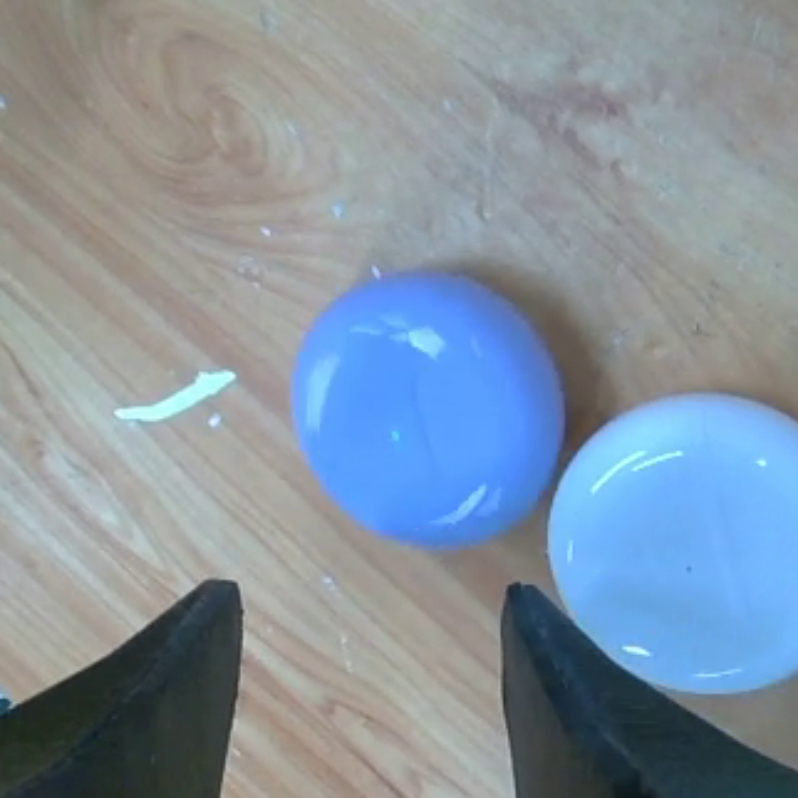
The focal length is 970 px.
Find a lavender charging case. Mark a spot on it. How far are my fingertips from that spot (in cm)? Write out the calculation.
Where the fingertips would meet: at (369, 611), depth ≈ 14.9 cm
Lavender charging case: at (429, 407), depth ≈ 15.8 cm
Ahead = object depth - fingertip depth = 15.8 - 14.9 = 0.9 cm
Right of the fingertips ≈ 0.9 cm
Down from the fingertips ≈ -3.2 cm
Straight-line distance = sqrt(ahead^2 + right^2 + down^2) = sqrt(0.9^2 + 0.9^2 + (-3.2)^2) = 3.4 cm
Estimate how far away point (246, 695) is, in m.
0.223
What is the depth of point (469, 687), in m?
0.196
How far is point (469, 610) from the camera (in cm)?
19.1
